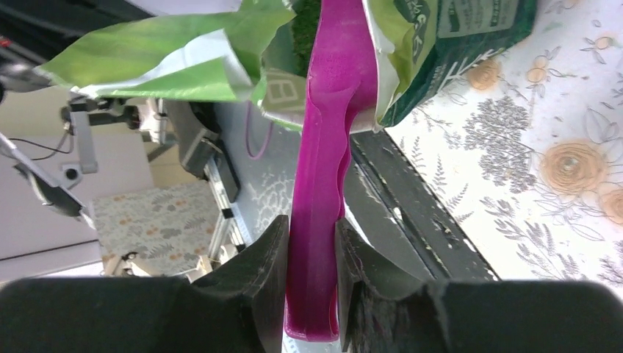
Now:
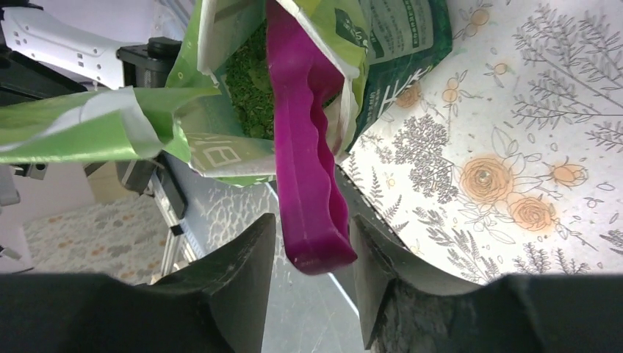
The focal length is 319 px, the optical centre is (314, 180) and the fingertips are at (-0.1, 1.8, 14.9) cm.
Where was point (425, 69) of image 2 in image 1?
[496, 50]
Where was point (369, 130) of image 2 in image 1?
[436, 112]
